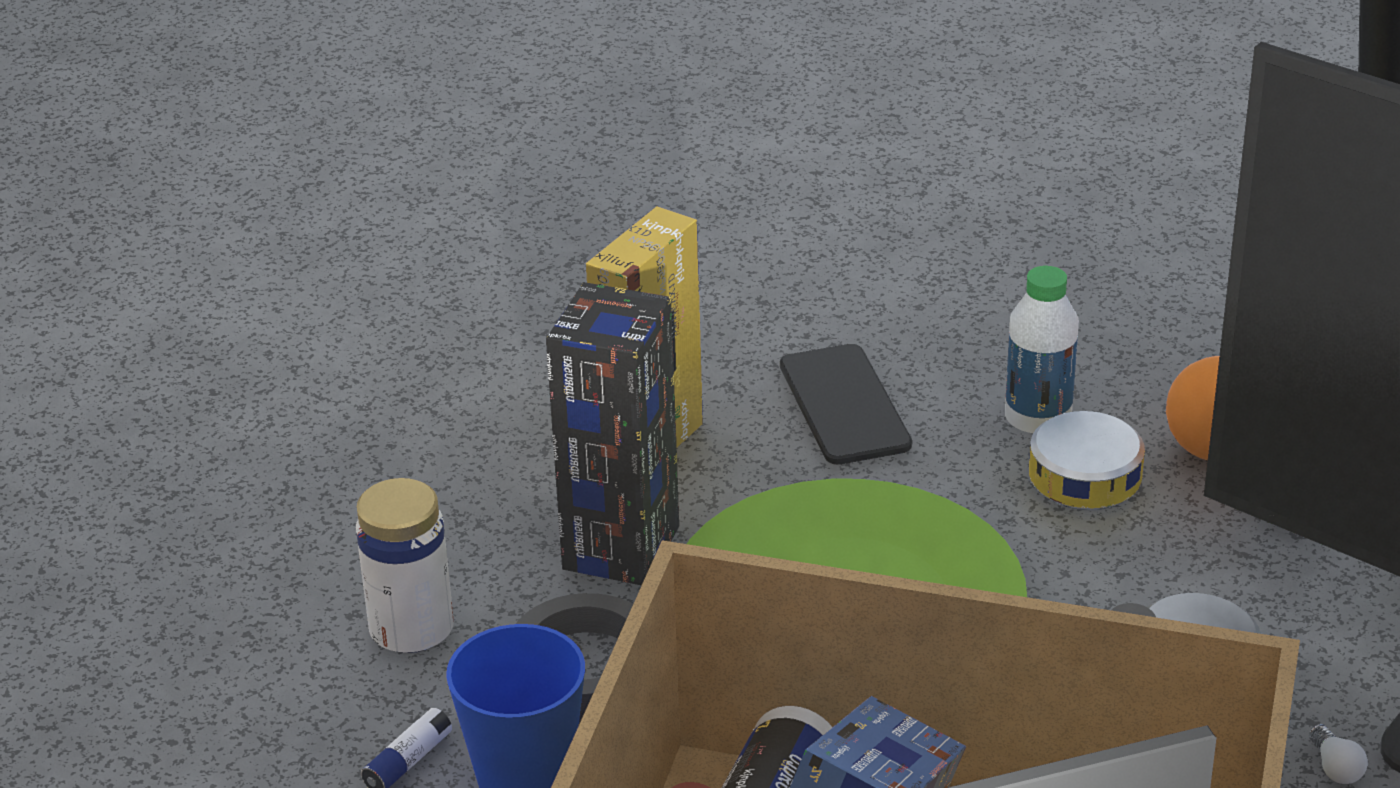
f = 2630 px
Depth to pixel (739, 438), please. A rough figure will do. Answer in a sentence.
Along the camera's viewing axis, pixel (739, 438) is 205 cm out.
Tell me how far into the scene pixel (1043, 366) sits, measured from the camera. A rough figure will do. Answer in a sentence.
Pixel (1043, 366) appears at a camera distance of 200 cm.
Checking: how far is the cup at (517, 686) from my camera right now? A rough figure will do. Answer in a sentence.
The camera depth at the cup at (517, 686) is 175 cm.
What's the spatial distance between the battery at (407, 749) and the box at (614, 430)? A rough figure will do. Answer in a sentence.
The Euclidean distance from the battery at (407, 749) to the box at (614, 430) measures 26 cm.
Quick sanity check: the box at (614, 430) more than 100 cm out from the camera?
yes
I need to know if the battery at (407, 749) is closer than 73 cm to the camera.
no
Depth estimate for pixel (701, 425), please. A rough figure will do. Answer in a sentence.
The camera sees pixel (701, 425) at a depth of 206 cm.
